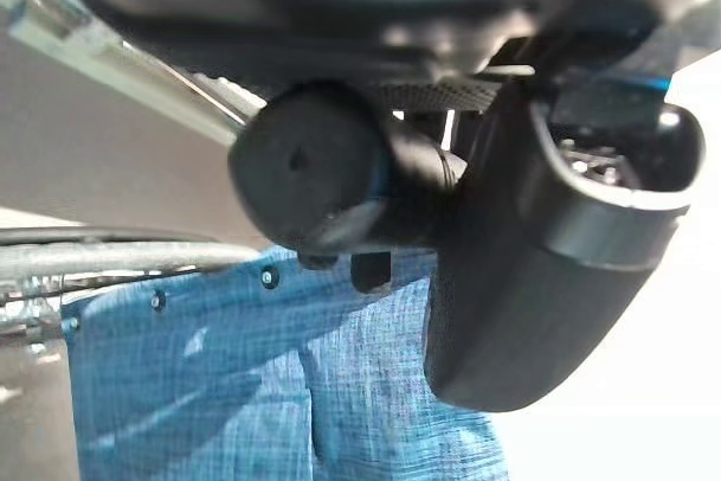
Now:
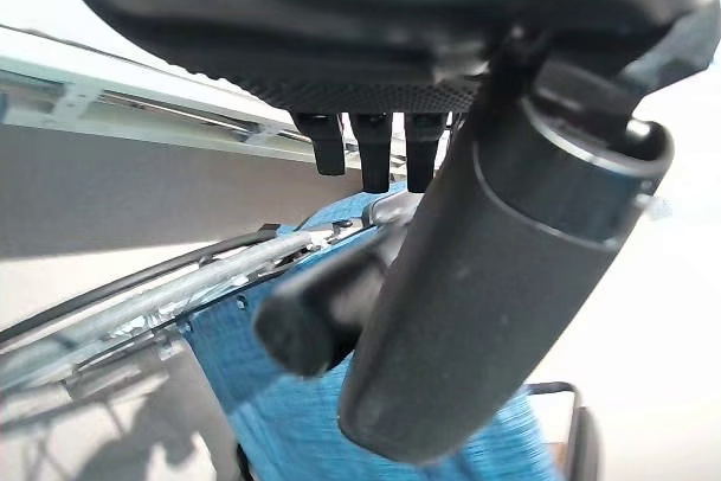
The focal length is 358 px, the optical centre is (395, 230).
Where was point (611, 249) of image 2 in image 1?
on the gripper
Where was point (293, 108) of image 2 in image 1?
on the gripper
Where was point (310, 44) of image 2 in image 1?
on the gripper
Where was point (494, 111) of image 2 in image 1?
on the gripper
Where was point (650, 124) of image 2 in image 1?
on the gripper
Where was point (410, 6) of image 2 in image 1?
on the gripper
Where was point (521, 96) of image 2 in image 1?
on the gripper
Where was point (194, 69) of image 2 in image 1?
on the gripper
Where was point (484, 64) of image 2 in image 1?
on the gripper
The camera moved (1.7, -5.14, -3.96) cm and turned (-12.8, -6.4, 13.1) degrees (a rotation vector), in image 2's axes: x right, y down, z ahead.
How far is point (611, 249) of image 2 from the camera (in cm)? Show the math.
Match in image 1: it moves with the camera, so can't triangulate
Estimated depth ≈ 5.0 cm
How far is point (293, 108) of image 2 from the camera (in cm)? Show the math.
Match in image 1: it moves with the camera, so can't triangulate
Estimated depth ≈ 7.6 cm
